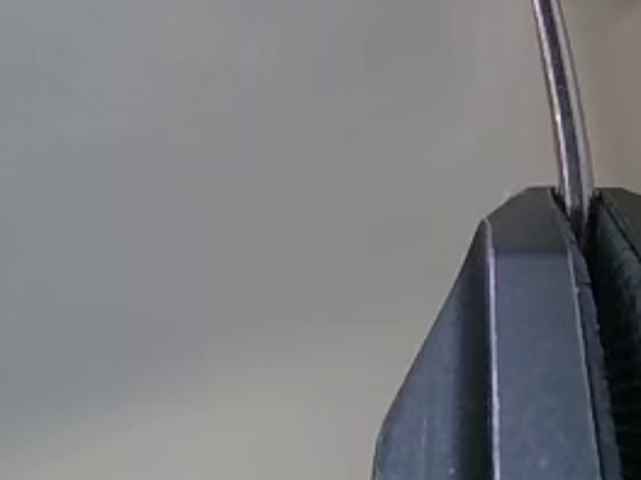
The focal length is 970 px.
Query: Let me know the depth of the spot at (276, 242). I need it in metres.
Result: 0.113
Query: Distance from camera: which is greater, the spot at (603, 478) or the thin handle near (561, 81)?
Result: thin handle near (561, 81)
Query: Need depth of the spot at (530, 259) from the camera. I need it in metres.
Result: 0.077
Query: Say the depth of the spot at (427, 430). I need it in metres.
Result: 0.068
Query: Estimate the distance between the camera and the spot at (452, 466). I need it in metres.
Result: 0.064
